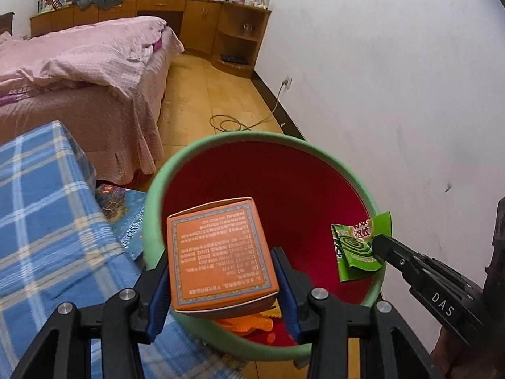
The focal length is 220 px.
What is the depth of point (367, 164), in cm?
78.5
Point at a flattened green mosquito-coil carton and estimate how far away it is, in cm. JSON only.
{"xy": [356, 248], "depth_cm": 16.5}
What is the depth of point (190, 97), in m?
1.594
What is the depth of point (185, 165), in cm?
21.2
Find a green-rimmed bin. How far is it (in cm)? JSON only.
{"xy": [154, 204], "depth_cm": 16.2}
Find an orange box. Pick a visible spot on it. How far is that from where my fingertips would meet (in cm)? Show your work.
Where the fingertips would meet: pixel (227, 252), depth ~ 13.1 cm
Orange box: pixel (219, 259), depth ~ 9.0 cm
Ahead = object depth - fingertip depth = 9.0 - 13.1 = -4.1 cm
Right of the fingertips ~ -0.3 cm
Down from the fingertips ~ -0.8 cm
Straight-line distance = sqrt(ahead**2 + right**2 + down**2) = sqrt((-4.1)**2 + (-0.3)**2 + (-0.8)**2) = 4.2 cm
